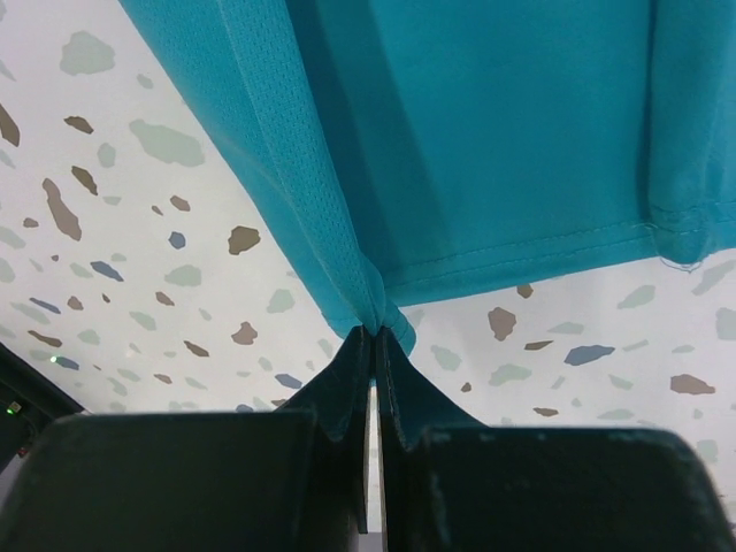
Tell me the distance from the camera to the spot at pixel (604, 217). 15.8 cm
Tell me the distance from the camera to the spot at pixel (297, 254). 18.8 cm
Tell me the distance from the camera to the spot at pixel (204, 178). 17.5 cm
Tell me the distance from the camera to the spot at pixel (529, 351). 21.2 cm
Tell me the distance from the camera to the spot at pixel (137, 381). 28.2 cm
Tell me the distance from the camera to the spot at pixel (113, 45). 14.5 cm
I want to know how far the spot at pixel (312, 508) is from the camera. 4.0 cm
